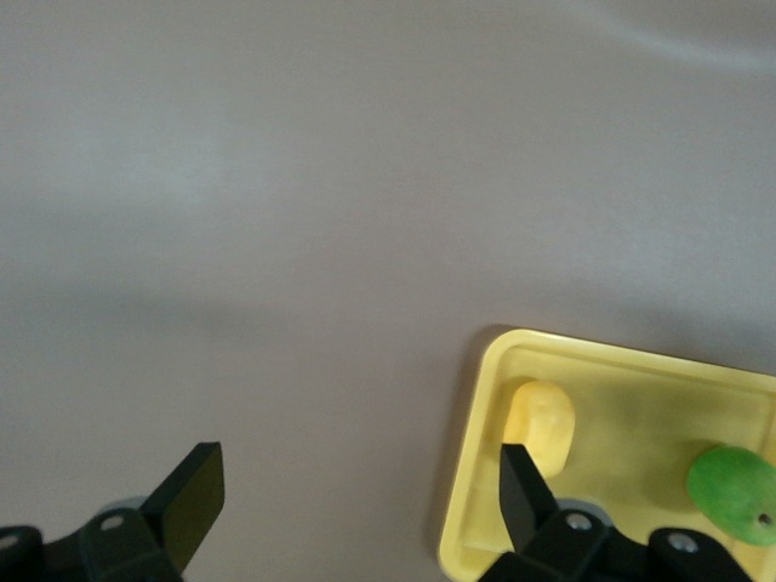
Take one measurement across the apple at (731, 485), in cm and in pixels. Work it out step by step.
Actual size ≈ 7.5 cm
Endpoints: (731, 446), (731, 535)
Apparent size = 535 − 446 = 89 px
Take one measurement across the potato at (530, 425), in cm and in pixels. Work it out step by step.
Actual size ≈ 6.1 cm
Endpoints: (507, 419), (573, 436)
Apparent size = √((573 − 507)² + (436 − 419)²) = 68 px
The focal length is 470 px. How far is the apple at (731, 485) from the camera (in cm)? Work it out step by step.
Distance from the camera = focal length × actual size ÷ apparent size = 470 × 7.5 ÷ 89 = 39.6 cm
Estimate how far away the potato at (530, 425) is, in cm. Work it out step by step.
Distance from the camera = focal length × actual size ÷ apparent size = 470 × 6.1 ÷ 68 = 42.2 cm
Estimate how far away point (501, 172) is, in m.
0.443
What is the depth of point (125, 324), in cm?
47.0
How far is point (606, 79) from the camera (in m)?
0.431
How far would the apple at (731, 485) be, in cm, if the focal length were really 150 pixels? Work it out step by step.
Distance from the camera = focal length × actual size ÷ apparent size = 150 × 7.5 ÷ 89 = 12.6 cm
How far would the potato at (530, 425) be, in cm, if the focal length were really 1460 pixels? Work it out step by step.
Distance from the camera = focal length × actual size ÷ apparent size = 1460 × 6.1 ÷ 68 = 131.0 cm
